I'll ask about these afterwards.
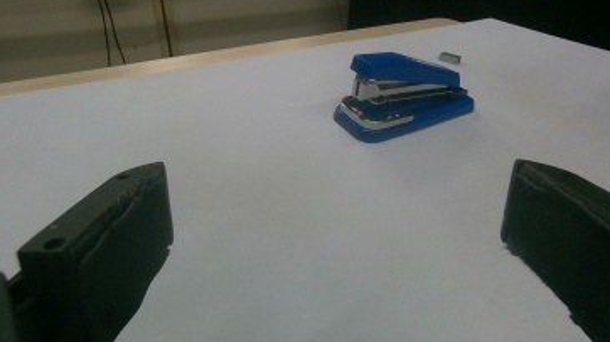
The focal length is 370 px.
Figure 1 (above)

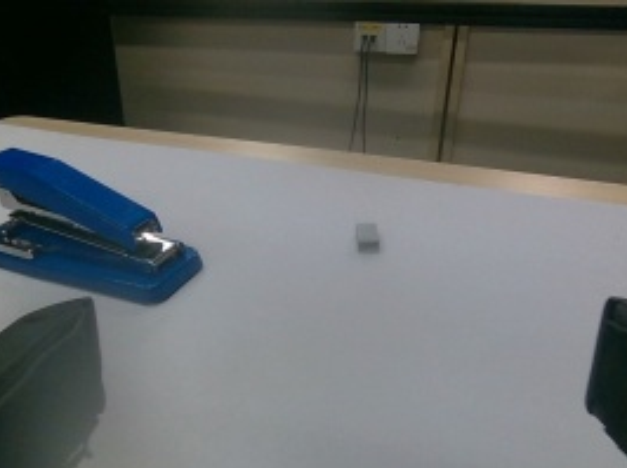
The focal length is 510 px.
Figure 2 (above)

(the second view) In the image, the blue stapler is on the left.
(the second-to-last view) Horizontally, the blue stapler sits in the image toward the right.
